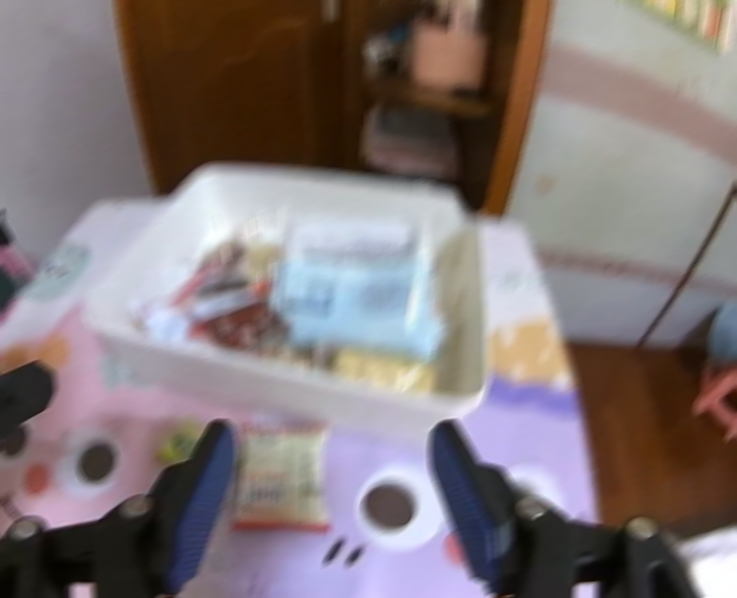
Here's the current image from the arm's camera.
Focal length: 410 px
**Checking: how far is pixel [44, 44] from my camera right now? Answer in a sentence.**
Pixel [44, 44] sits 705 mm from the camera.

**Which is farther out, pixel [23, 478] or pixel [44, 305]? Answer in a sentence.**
Seen from the camera, of pixel [23, 478] and pixel [44, 305] the further one is pixel [44, 305].

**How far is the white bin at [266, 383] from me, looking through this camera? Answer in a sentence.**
From the lens, the white bin at [266, 383] is about 258 mm away.

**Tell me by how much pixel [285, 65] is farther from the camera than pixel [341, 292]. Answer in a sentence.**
The range offset of pixel [285, 65] beyond pixel [341, 292] is 902 mm.

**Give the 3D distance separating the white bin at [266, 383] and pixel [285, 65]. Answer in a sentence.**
A straight line from the white bin at [266, 383] to pixel [285, 65] would be 1344 mm long.

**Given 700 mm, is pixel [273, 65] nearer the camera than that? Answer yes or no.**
No.

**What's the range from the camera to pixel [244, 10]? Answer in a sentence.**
The distance between the camera and pixel [244, 10] comes out to 1075 mm.

